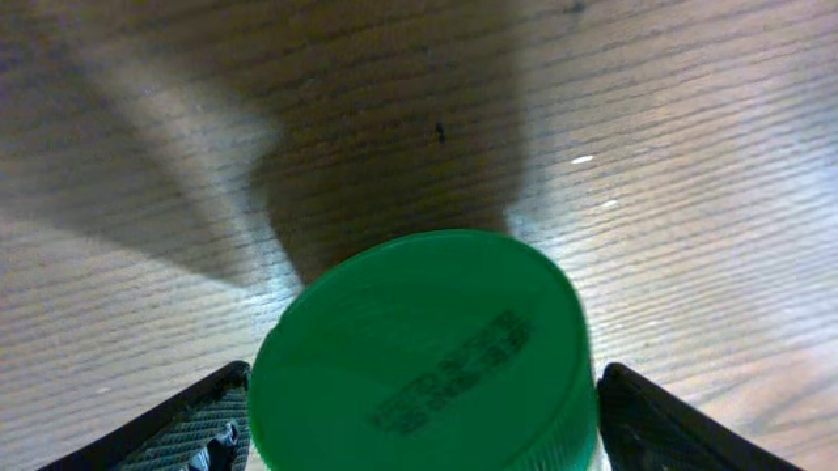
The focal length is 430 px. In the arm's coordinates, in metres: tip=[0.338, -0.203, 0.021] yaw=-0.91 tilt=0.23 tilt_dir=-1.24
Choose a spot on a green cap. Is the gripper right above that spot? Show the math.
Green cap: pixel (419, 340)
Going straight down, the gripper lands at: (396, 300)
Gap right in the image ≈ -0.001 m
Gap up in the image ≈ 0.018 m (as if seen from straight overhead; perspective puts the point's pixel below the landing spot)
Image right, in the arm's axes = (cos(yaw), sin(yaw)) = (cos(-0.91), sin(-0.91)) = (0.614, -0.790)
Image up, in the arm's axes = (-sin(yaw), cos(yaw)) = (0.790, 0.614)
Move = gap right · image right + gap up · image up = -0.001 · (0.614, -0.790) + 0.018 · (0.790, 0.614) = (0.014, 0.012) m
Target = tip + move = (0.338, -0.203) + (0.014, 0.012) = (0.352, -0.191) m
Length of the move = √(0.014² + 0.012²) = 0.018 m
Lined up (within 0.02 m)? 0.018 < 0.02, so yes
